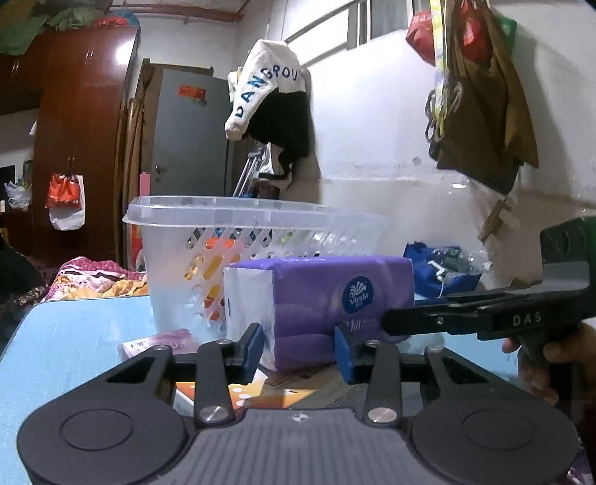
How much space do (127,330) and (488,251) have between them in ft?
2.793

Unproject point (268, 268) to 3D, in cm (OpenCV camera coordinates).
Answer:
(-1.5, 1.3, 14.8)

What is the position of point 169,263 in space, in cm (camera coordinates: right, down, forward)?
(-10.3, 1.6, 21.1)

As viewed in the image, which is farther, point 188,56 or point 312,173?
point 188,56

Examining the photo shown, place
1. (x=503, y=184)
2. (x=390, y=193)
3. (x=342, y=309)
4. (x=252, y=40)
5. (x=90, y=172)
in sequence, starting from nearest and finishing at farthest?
(x=342, y=309)
(x=503, y=184)
(x=390, y=193)
(x=90, y=172)
(x=252, y=40)

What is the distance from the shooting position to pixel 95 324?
0.244 meters

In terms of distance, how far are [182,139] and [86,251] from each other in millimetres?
1337

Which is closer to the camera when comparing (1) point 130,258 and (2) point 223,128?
(1) point 130,258

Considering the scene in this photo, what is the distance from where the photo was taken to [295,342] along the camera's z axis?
5.66 inches

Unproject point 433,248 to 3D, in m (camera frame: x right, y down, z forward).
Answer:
(0.439, 0.012, 0.847)

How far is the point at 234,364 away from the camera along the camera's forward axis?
0.311 ft

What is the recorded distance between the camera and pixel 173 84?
222.8 cm

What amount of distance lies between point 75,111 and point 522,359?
2.693 metres

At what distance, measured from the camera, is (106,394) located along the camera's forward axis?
0.179 ft

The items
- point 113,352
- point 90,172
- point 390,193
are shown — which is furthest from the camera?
point 90,172

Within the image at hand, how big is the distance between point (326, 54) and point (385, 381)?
1.655 m

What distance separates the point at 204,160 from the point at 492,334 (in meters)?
2.797

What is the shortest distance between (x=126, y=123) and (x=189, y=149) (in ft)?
2.283

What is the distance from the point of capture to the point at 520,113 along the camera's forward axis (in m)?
0.477

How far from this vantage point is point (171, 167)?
242.0cm

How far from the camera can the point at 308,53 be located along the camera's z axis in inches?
56.99

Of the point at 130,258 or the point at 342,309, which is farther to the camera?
the point at 130,258

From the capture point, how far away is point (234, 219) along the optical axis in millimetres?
219
